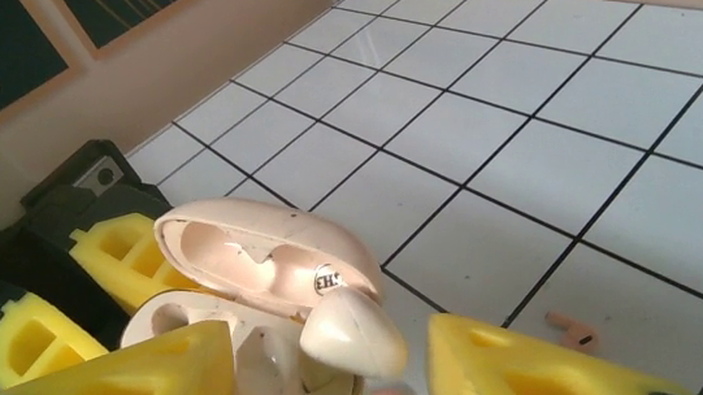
### If you edit the photo so the pale earbud seen at [348, 334] and the white tile seen at [556, 174] trade places, would the white tile seen at [556, 174] then be on the right or left of the pale earbud seen at [348, 334]?
Left

### Would taping a card over the right half of the image leave the white tile seen at [556, 174] mostly uncovered?
No

### Would the pale earbud seen at [348, 334] lead if the pale earbud seen at [348, 334] and the white tile seen at [556, 174] got reeled in toward the camera together?
Yes

